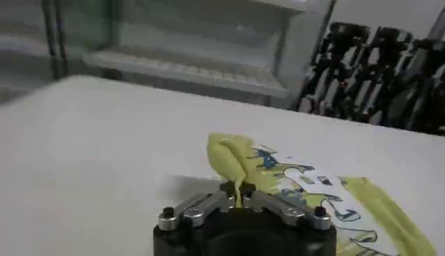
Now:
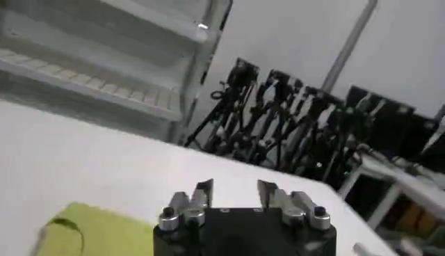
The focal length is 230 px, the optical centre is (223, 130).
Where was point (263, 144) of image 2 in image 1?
[366, 112]
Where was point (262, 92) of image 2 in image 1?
[368, 55]
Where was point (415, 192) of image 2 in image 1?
out of view
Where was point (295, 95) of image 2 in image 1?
[402, 52]
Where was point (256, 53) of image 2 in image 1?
[344, 15]
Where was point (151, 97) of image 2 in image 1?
[251, 78]
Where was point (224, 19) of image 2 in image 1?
out of view
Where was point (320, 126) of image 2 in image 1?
[436, 83]
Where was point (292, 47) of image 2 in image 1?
out of view
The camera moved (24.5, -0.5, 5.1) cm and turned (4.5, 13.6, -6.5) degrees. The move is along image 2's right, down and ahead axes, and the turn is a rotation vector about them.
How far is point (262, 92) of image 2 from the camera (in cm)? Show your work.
In image 1: (368, 55)
Lens distortion: small
Without the rotation = (368, 55) rotated by (-4.5, -13.6, 6.5) degrees = (304, 93)
Disparity in x = 304 - 262 = 42 px
Pixels from centre = 304 - 223 = 81 px
Depth = (focal length × move right - pixels from centre × move ahead) / disparity = (230 × 24.5 - 81 × 5.1) / 42 = (5635 - 413.1) / 42 = 5221.9 / 42 = 124.3 cm
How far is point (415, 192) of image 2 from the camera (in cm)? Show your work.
In image 1: out of view, so can't triangulate
Depth ≈ 134.5 cm
